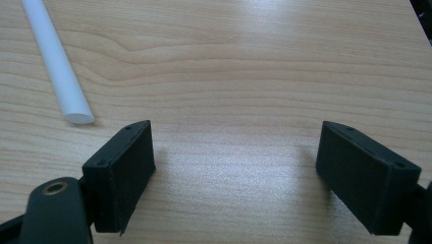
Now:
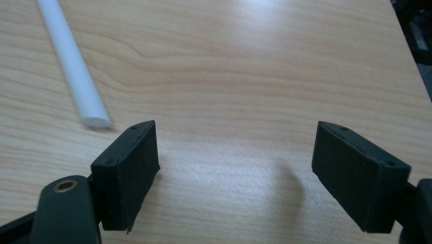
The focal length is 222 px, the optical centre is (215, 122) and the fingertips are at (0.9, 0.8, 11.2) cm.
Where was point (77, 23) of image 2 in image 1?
[62, 22]
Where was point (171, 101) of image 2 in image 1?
[156, 92]
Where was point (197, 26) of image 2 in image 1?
[184, 15]
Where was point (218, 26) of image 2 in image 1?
[211, 14]
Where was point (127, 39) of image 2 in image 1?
[113, 34]
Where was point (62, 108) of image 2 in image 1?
[48, 107]
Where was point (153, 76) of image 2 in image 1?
[138, 69]
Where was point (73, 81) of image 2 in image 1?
[56, 79]
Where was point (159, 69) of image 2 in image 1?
[144, 61]
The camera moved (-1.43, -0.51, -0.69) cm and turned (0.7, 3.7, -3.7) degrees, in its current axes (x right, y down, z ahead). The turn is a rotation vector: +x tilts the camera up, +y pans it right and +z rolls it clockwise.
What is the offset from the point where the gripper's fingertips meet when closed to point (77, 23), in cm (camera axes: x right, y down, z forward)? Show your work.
Same point in image 1: (62, 22)
Lens distortion: small
Corrected for the turn = (62, 22) rotated by (-0.7, -3.7, 3.7) degrees = (48, 10)
Disparity in x = 48 − 77 = -29 px
Pixels from centre = 48 − 215 = -167 px
Depth = (focal length × move right − pixels from centre × move ahead) ÷ disparity = (222 × (-1.43) − (-167) × (-0.69)) ÷ (-29) = (-317.46 − 115.23) ÷ (-29) = -432.69 ÷ (-29) = 14.9 cm
Right of the camera = (x − centre x) × depth ÷ focal length = (77 − 215) × 14.9 ÷ 222 = -9.3 cm
Down from the camera = (y − centre y) × depth ÷ focal length = (23 − 122) × 14.9 ÷ 222 = -6.6 cm
From the fingertips = (right, down, depth) − fingertips = (-9.3, -6.6, 14.9) − (0.9, 0.8, 11.2) = (-10.2, -7.4, 3.7) cm
Between the fingers? no
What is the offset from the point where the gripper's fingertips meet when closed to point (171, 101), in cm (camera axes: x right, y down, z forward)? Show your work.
Same point in image 1: (156, 92)
Lens distortion: small
Corrected for the turn = (156, 92) rotated by (-0.7, -3.7, 3.7) degrees = (143, 90)
Disparity in x = 143 − 171 = -28 px
Pixels from centre = 143 − 215 = -72 px
Depth = (focal length × move right − pixels from centre × move ahead) ÷ disparity = (222 × (-1.43) − (-72) × (-0.69)) ÷ (-28) = (-317.46 − 49.68) ÷ (-28) = -367.14 ÷ (-28) = 13.1 cm
Right of the camera = (x − centre x) × depth ÷ focal length = (171 − 215) × 13.1 ÷ 222 = -2.6 cm
Down from the camera = (y − centre y) × depth ÷ focal length = (101 − 122) × 13.1 ÷ 222 = -1.2 cm
From the fingertips = (right, down, depth) − fingertips = (-2.6, -1.2, 13.1) − (0.9, 0.8, 11.2) = (-3.5, -2.0, 1.9) cm
Between the fingers? no
